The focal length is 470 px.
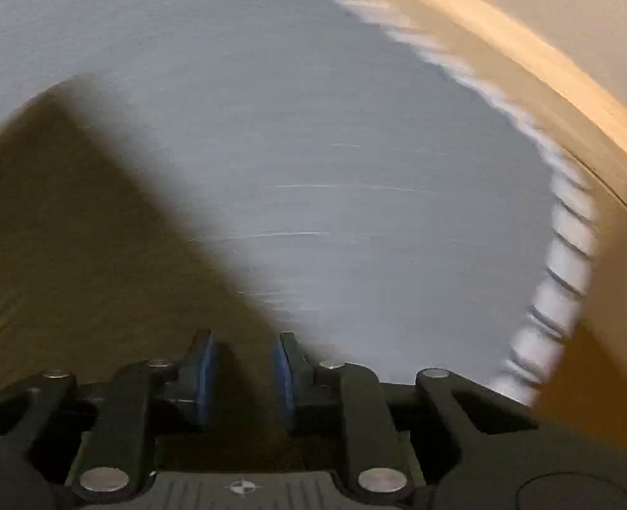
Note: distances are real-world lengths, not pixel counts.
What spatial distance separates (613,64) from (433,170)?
53.0 cm

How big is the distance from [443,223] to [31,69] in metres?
0.287

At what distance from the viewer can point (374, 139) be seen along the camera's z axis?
0.917ft

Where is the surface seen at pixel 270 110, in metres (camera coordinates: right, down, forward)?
(-0.025, -0.088, 0.276)

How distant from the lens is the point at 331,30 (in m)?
0.338

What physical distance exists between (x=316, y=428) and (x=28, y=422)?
0.181 ft

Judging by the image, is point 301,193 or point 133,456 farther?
point 301,193

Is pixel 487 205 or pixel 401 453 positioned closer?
pixel 401 453

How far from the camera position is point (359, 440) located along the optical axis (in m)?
0.071

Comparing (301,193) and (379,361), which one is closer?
(379,361)

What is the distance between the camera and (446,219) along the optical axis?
25.7 cm

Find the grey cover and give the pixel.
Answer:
[312, 161]

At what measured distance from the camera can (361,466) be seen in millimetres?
63

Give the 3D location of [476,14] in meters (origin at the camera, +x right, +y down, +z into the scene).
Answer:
(0.139, -0.192, 0.332)

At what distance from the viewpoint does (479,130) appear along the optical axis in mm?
306

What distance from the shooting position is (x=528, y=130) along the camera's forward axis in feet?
1.048

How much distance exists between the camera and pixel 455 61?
34.8cm

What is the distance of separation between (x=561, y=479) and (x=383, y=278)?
6.85 inches

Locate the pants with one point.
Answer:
(16, 238)
